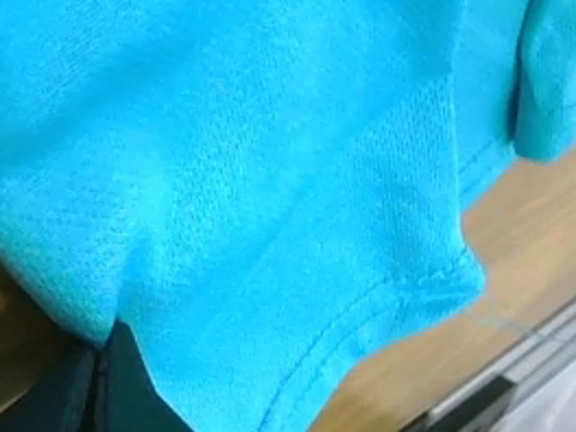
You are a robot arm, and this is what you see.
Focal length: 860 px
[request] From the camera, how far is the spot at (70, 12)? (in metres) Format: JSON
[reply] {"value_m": 0.105}
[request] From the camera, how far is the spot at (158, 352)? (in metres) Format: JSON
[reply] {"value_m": 0.156}
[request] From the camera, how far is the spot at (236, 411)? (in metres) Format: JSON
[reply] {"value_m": 0.189}
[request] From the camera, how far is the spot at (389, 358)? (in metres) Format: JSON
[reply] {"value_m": 0.296}
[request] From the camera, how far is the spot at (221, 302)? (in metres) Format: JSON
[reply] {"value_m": 0.168}
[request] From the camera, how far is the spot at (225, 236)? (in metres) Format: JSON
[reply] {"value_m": 0.155}
